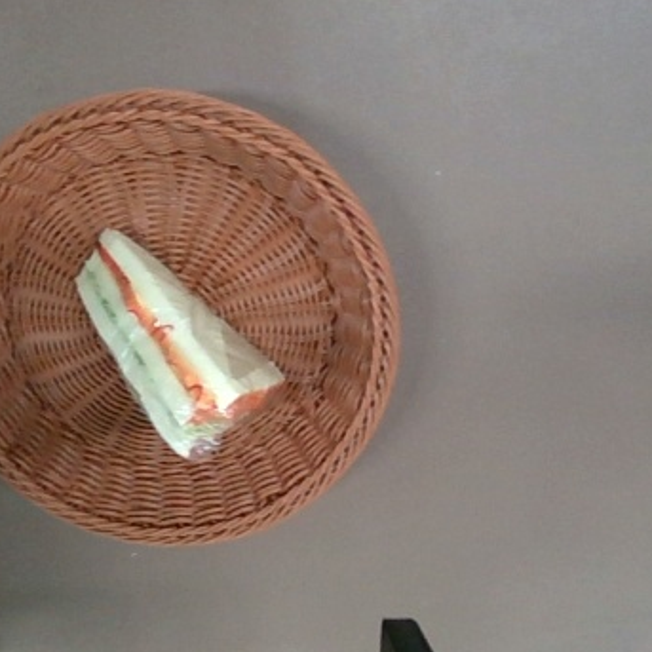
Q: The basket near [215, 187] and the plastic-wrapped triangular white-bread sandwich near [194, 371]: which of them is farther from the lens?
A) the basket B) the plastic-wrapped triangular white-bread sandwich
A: A
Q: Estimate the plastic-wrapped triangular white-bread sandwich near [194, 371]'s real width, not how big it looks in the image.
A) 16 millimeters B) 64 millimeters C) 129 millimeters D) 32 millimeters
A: B
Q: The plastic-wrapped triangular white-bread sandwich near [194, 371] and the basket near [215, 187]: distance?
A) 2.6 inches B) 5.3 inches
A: B
